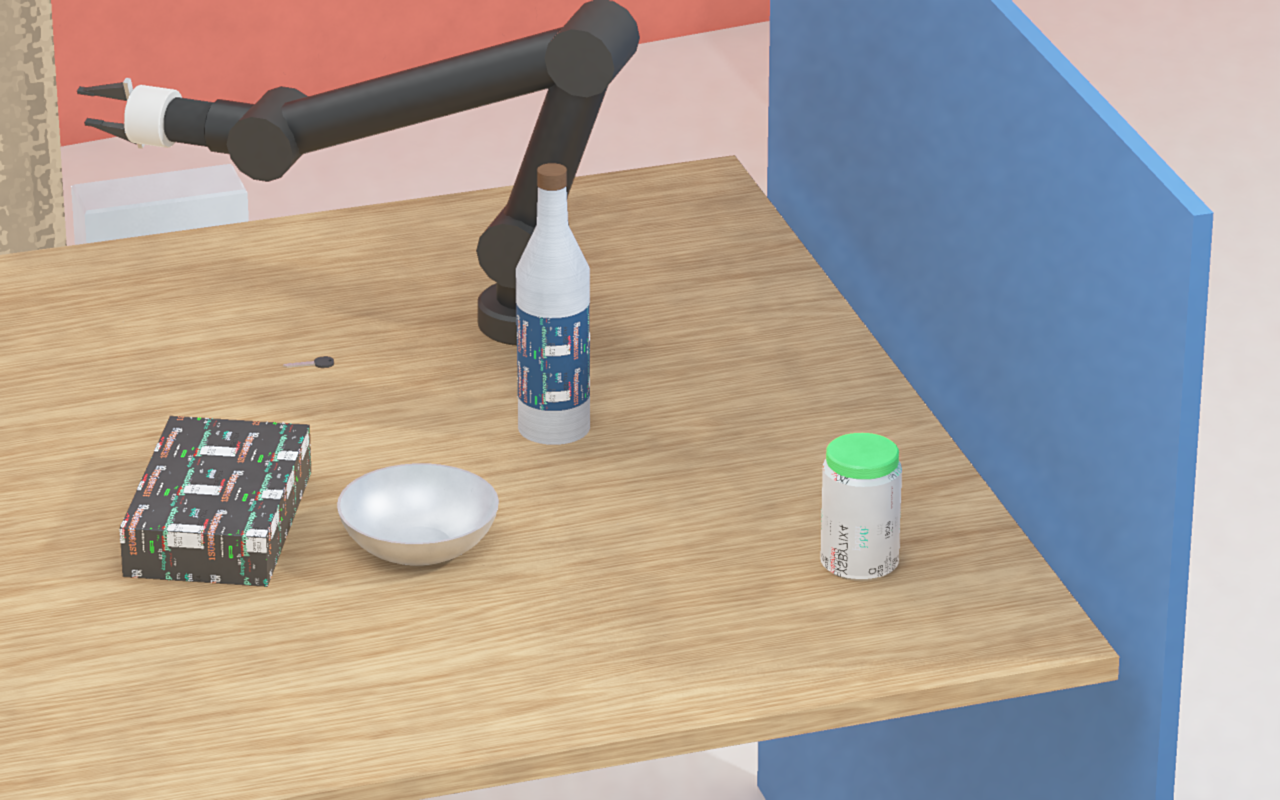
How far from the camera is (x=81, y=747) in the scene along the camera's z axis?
434.9cm

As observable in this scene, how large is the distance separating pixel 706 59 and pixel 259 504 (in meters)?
3.357

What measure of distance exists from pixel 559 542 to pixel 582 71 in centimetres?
52.4

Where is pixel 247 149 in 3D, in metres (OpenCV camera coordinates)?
(-0.427, -0.272, 5.046)

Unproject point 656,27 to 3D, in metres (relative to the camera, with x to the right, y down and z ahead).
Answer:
(0.028, -0.637, 7.936)

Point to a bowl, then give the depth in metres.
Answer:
(418, 512), 4.715 metres

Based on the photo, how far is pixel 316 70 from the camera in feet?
25.281

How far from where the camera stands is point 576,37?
4855 mm

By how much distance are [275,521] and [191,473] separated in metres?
0.120

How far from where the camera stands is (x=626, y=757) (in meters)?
4.374

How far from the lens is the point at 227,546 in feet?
15.049

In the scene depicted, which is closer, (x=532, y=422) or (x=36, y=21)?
(x=532, y=422)

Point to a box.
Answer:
(216,501)

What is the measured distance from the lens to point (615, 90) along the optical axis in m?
7.772

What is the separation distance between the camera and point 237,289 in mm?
5167

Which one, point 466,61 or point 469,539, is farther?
point 466,61

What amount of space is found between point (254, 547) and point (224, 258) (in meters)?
0.724

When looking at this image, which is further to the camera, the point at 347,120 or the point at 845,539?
the point at 347,120

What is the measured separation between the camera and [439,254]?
5244mm
